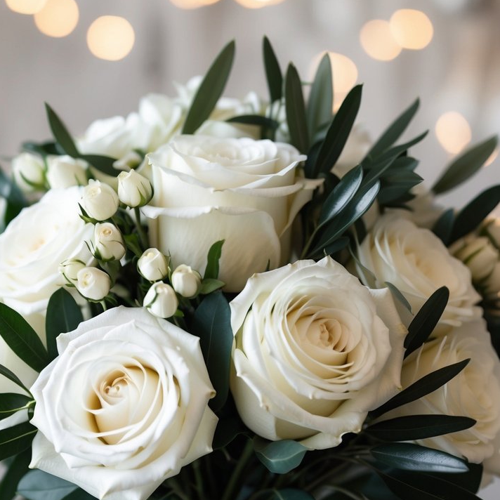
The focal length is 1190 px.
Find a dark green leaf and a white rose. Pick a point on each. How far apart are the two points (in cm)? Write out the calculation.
Dark green leaf: at (215, 342), depth ≈ 55.8 cm
White rose: at (122, 406), depth ≈ 53.3 cm
Gap in the image plane ≈ 5.1 cm
Depth gap = 55.8 - 53.3 = 2.5 cm
Straight-line distance = √(gap in the image plane² + depth gap²) = √(5.1² + 2.5²) = 5.7 cm
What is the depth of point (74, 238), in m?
0.575
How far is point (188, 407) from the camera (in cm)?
52.4
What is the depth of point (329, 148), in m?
0.620
